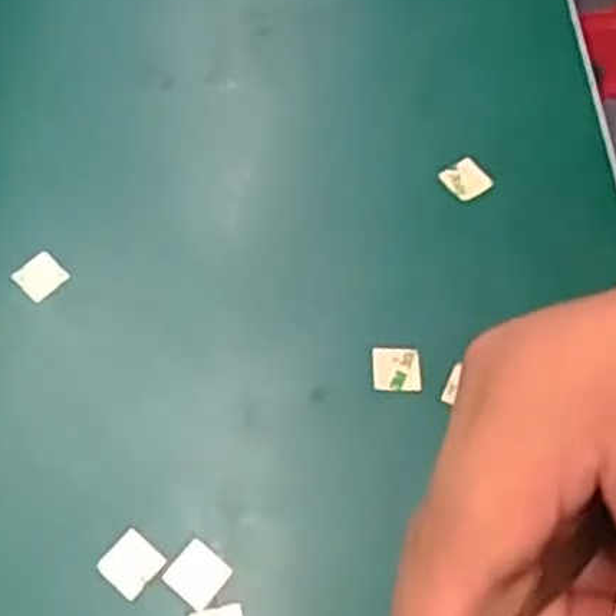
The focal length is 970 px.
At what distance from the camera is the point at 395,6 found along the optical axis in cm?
40.4

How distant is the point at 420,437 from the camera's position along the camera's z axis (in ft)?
1.060

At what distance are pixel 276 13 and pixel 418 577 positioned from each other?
0.875 feet

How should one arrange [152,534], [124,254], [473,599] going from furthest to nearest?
[124,254] > [152,534] > [473,599]

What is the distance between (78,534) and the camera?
11.91 inches

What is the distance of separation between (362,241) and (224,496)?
10.5 cm

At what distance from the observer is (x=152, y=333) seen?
0.337 m

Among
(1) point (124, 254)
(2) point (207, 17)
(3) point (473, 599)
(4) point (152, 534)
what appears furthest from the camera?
(2) point (207, 17)

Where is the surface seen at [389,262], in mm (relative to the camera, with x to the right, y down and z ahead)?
(29, -17, 353)

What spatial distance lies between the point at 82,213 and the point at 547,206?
17.7 cm

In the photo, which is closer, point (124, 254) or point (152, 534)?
point (152, 534)

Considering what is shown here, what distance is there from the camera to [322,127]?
37.8cm

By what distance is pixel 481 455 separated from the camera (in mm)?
213

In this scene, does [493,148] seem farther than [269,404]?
Yes

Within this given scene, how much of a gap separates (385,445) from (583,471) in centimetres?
11.4

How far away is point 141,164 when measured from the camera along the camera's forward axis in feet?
1.201

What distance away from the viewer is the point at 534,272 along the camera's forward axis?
0.359m

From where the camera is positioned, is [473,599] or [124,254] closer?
[473,599]

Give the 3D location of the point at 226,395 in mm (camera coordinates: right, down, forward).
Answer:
(-28, 29, 326)

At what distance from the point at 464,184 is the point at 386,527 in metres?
0.136

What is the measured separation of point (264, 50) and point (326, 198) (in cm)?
7.7

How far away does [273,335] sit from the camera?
1.104 feet

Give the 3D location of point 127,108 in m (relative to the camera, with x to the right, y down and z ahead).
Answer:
(-0.073, -0.080, 0.380)
